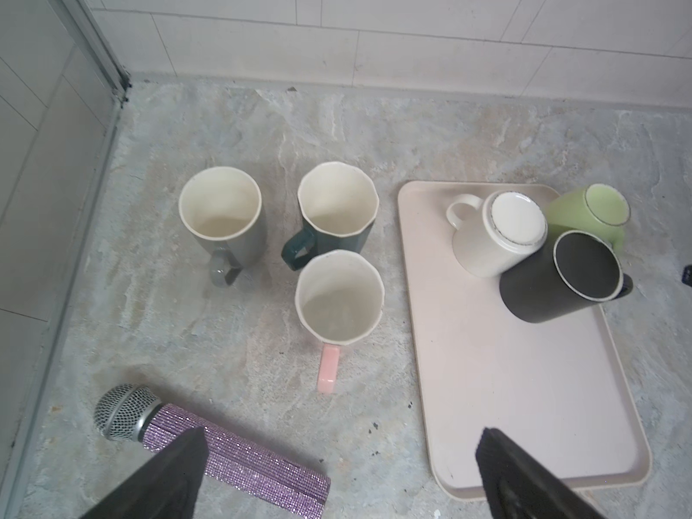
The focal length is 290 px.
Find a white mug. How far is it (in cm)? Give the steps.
Location: (501, 233)
Endpoints: (491, 194), (507, 269)
Span in pixels = sqrt((507 - 491)^2 + (269 - 194)^2) = 77 px
Actual span ≈ 9.1 cm
Depth = focal length * actual span / span in pixels = 290 * 9.1 / 77 = 34.3 cm
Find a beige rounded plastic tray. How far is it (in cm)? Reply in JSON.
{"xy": [533, 381], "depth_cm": 36.6}
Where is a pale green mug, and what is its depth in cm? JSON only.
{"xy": [594, 209], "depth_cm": 33.3}
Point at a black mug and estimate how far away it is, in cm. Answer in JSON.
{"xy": [571, 276], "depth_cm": 31.0}
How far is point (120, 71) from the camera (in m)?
0.482
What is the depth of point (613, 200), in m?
0.341
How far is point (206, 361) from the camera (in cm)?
33.8
